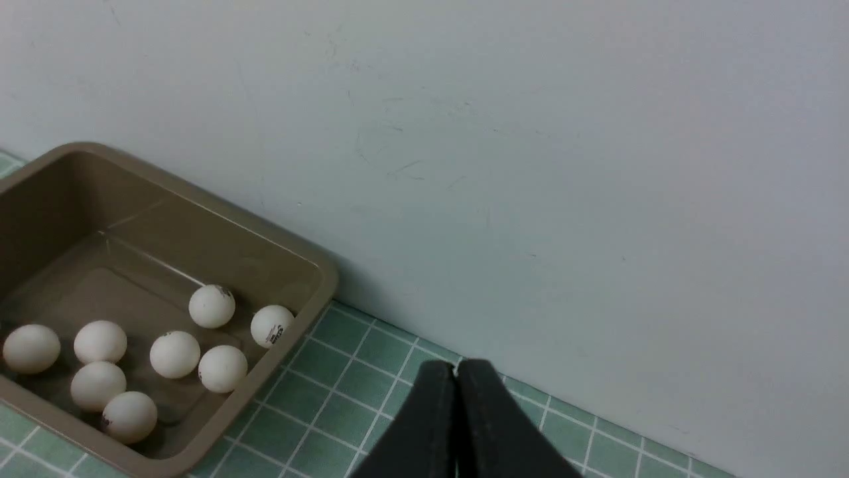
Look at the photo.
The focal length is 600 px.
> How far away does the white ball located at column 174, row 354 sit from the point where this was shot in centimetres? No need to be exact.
Approximately 51 cm
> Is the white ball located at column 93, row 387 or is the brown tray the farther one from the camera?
The brown tray
